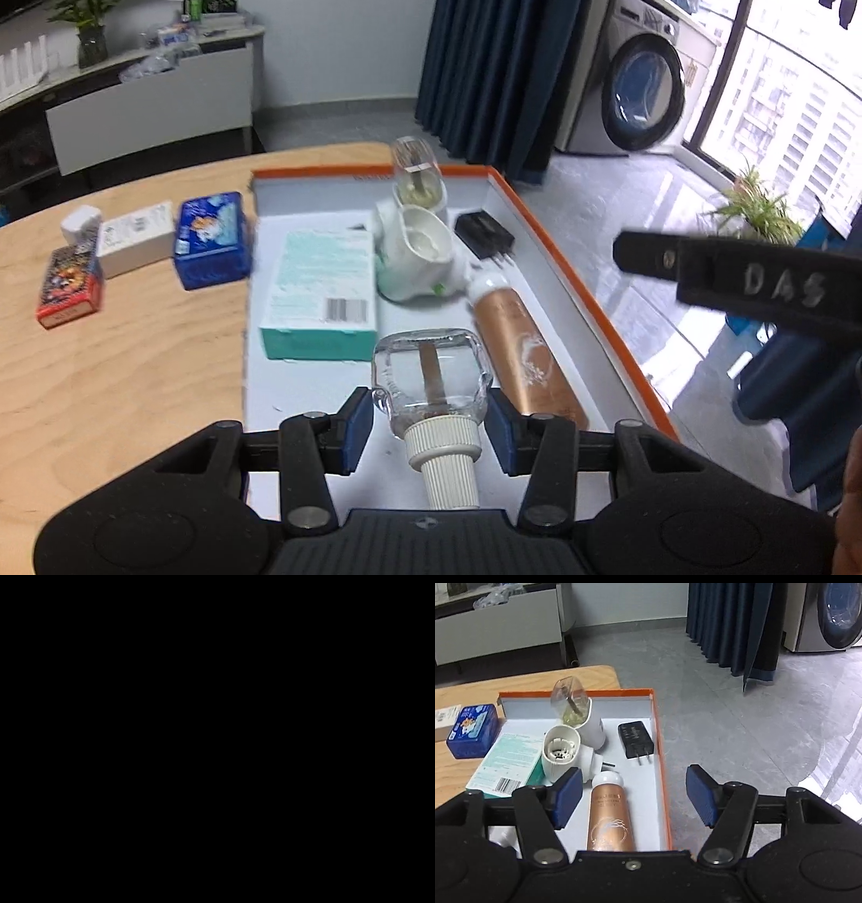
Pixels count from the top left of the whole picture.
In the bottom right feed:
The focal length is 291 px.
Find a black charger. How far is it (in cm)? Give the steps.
Position in the image: (635, 739)
Edge pixels: (622, 744), (649, 735)
Apparent span = √((649 - 622)² + (744 - 735)²) = 28 px
Real span ≈ 3.5 cm
Distance = focal length × real span / apparent span = 291 × 3.5 / 28 = 36.4 cm
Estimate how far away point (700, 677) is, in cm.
131.6
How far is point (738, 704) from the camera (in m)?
1.126
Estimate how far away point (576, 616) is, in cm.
164.8
